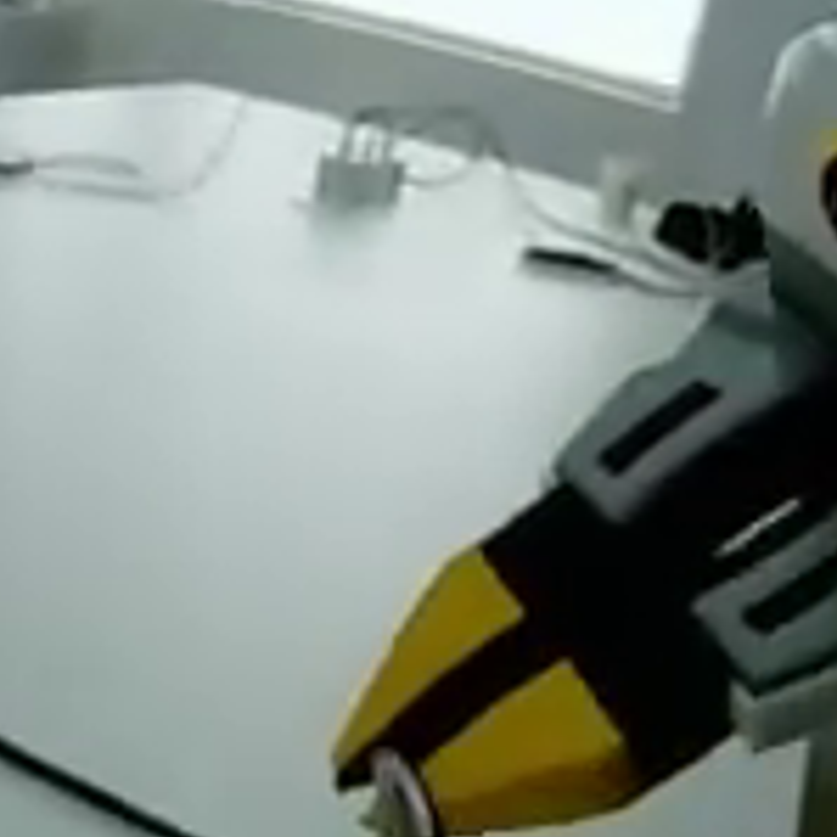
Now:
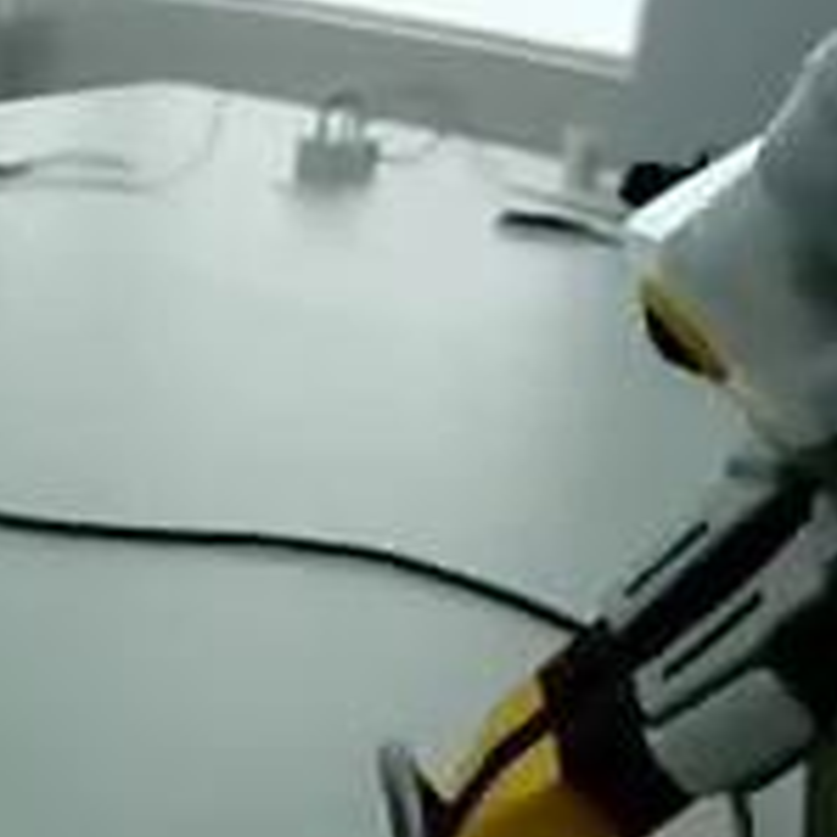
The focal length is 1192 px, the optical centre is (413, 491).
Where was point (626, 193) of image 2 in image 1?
[660, 232]
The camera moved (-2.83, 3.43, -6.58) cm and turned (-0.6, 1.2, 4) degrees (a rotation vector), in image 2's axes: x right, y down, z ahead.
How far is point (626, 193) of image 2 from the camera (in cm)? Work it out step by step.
Same point in image 1: (660, 232)
Lens distortion: too large to triangulate
Estimated depth: about 173.0 cm
